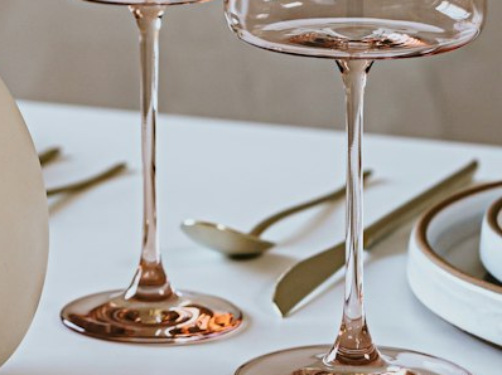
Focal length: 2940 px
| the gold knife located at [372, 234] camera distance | 40.7 in |
